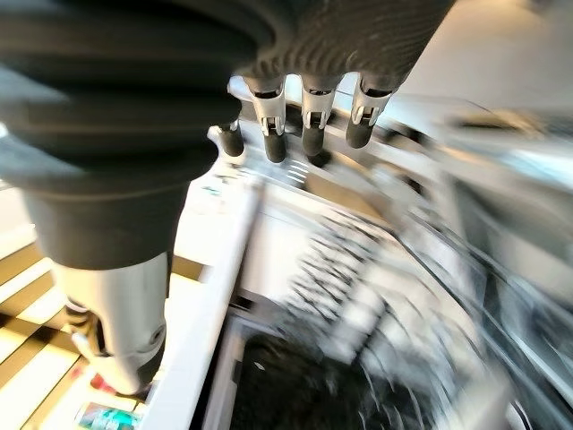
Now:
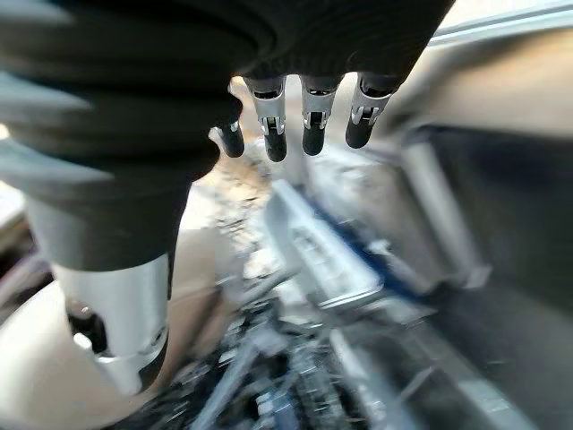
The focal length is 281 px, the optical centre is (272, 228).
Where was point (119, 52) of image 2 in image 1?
on the gripper
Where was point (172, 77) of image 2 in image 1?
on the gripper
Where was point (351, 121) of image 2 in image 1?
on the gripper
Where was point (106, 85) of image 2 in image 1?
on the gripper
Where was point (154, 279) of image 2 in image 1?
on the gripper
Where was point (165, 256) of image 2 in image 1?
on the gripper
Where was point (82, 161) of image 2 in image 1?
on the gripper
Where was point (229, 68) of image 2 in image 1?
on the gripper
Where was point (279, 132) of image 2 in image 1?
on the gripper
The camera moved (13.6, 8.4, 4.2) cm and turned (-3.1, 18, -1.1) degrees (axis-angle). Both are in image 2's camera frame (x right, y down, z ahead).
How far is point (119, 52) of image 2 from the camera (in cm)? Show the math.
Match in image 1: it moves with the camera, so can't triangulate
Estimated depth ~ 4.7 cm
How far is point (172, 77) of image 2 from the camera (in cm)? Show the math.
Match in image 1: it moves with the camera, so can't triangulate
Estimated depth ~ 5.5 cm
